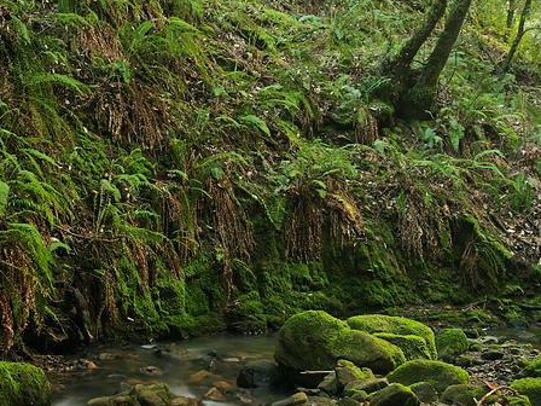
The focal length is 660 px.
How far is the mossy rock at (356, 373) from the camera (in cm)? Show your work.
Endpoints: (335, 375), (374, 375)
Actual size ~ 30.1 cm
Size in the image = 374 - 335 = 39 px
Depth = focal length * actual size / size in the image = 660 * 30.1 / 39 = 509.4 cm
